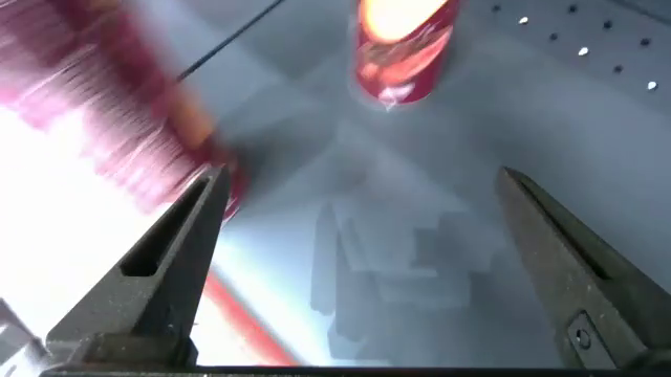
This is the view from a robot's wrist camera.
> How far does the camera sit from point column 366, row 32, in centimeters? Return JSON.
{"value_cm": 20.9}
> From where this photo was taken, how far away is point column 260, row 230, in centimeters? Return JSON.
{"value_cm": 22.6}
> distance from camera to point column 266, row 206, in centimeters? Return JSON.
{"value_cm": 23.3}
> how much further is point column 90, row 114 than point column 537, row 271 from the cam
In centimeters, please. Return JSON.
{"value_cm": 2.9}
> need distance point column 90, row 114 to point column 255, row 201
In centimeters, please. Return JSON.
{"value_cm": 11.8}
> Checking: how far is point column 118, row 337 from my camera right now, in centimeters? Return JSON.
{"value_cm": 6.4}
